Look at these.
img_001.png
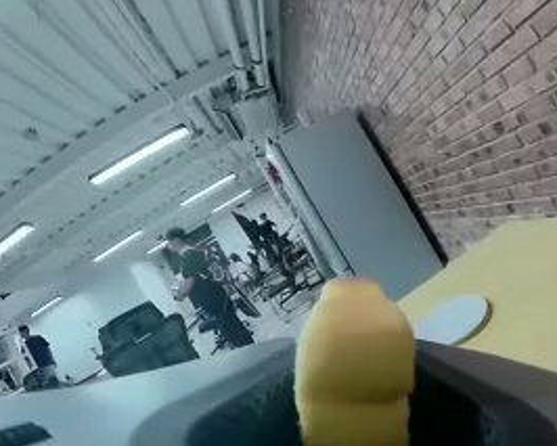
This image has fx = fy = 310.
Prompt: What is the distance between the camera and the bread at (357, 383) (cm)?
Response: 7

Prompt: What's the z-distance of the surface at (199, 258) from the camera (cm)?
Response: 336

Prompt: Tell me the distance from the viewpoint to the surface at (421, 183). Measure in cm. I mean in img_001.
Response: 161

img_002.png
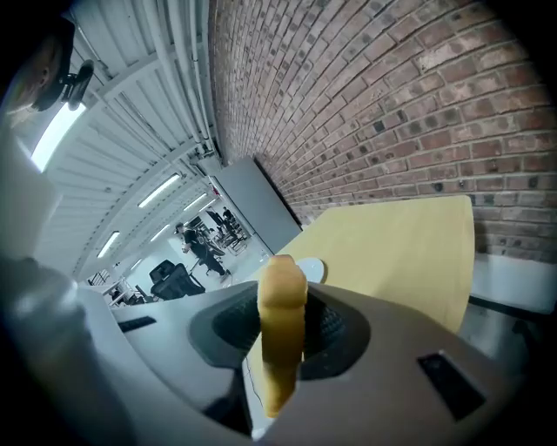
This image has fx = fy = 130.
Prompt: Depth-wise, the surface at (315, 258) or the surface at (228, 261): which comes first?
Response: surface at (315, 258)

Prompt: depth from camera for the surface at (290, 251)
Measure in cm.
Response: 57

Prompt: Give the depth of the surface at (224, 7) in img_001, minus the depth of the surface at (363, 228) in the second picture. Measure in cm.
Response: 153

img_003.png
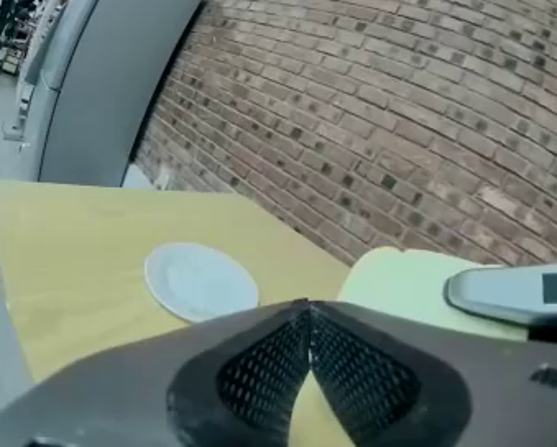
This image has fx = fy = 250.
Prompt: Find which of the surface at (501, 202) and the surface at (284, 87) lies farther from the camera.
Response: surface at (284, 87)

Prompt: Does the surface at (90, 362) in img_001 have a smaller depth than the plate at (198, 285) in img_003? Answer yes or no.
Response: No

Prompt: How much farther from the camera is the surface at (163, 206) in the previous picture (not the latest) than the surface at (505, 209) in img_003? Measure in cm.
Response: 308

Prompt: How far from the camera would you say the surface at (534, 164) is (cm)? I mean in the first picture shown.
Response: 77

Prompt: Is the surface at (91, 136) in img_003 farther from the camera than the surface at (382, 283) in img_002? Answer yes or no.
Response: Yes

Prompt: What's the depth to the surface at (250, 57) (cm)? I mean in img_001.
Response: 286

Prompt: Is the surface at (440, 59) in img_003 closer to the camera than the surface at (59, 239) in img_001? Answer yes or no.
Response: Yes

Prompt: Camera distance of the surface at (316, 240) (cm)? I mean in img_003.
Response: 89

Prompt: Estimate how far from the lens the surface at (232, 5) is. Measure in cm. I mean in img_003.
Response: 101

